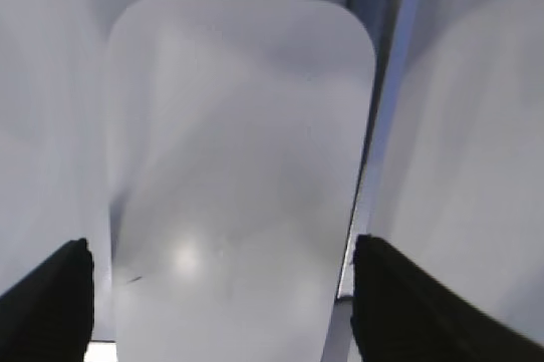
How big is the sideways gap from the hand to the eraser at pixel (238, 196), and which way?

Right by 0.5 centimeters

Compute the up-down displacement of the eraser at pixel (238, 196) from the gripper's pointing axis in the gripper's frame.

Up by 1.6 centimeters

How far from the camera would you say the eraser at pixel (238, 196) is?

12.2 centimeters

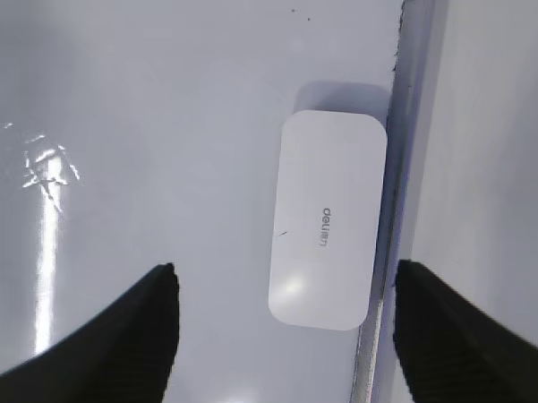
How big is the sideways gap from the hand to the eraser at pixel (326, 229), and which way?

Right by 2.7 centimeters

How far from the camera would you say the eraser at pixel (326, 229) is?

26.0 centimeters

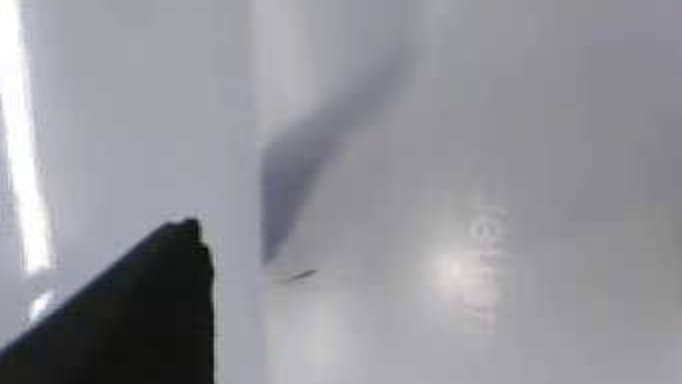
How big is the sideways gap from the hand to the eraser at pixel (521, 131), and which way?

Right by 0.6 centimeters

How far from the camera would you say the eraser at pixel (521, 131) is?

11.9 centimeters

